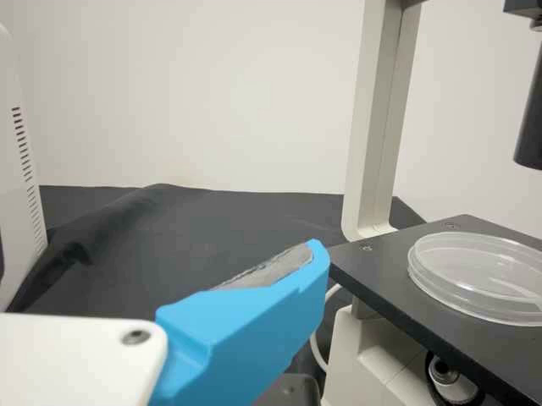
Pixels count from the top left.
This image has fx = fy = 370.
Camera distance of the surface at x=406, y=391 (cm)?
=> approx. 26 centimetres
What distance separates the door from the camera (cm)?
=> This photo doesn't show any door.
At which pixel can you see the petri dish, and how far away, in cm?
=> x=483, y=275, 23 centimetres
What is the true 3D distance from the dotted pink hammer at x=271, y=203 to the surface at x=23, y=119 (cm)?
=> There isn't a dotted pink hammer in this view.
